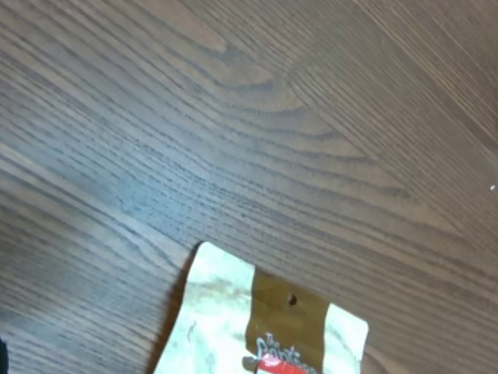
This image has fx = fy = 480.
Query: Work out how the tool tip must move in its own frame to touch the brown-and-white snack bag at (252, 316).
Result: 2 mm right, 127 mm down, 156 mm forward
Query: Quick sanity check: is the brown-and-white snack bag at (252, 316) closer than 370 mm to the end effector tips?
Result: Yes
